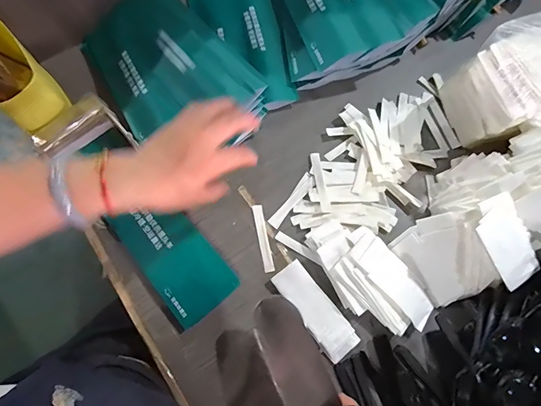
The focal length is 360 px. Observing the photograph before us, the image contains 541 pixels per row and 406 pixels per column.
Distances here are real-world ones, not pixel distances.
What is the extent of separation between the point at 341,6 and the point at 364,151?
0.719ft

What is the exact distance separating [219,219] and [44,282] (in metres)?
0.751

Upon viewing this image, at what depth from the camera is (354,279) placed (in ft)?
1.450

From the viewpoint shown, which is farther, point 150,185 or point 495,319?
point 495,319

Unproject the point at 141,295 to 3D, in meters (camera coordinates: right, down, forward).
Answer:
(-0.163, 0.117, 0.451)

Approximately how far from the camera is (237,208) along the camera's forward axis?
0.488m

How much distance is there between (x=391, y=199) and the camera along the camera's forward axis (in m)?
0.504

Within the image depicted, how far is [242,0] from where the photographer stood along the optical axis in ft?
1.899

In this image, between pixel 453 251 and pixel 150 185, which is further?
pixel 453 251

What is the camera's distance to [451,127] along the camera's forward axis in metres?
0.531

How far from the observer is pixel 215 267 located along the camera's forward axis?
46.1 cm

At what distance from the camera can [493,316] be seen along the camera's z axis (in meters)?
0.418

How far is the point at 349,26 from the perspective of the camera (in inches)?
19.97

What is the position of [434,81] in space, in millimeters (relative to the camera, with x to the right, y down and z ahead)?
(257, -191, 558)

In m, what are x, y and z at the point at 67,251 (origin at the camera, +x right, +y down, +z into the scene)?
(-0.555, 0.133, 0.971)

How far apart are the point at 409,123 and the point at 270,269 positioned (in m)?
0.298

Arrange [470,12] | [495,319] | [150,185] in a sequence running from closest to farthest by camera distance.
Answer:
1. [150,185]
2. [495,319]
3. [470,12]

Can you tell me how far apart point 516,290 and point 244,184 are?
0.355m

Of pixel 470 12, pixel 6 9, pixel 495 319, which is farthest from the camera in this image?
pixel 470 12

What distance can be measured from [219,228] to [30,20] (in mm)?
405

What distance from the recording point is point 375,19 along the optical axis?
504 mm

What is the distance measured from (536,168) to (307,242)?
0.945 feet

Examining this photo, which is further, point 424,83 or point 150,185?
point 424,83
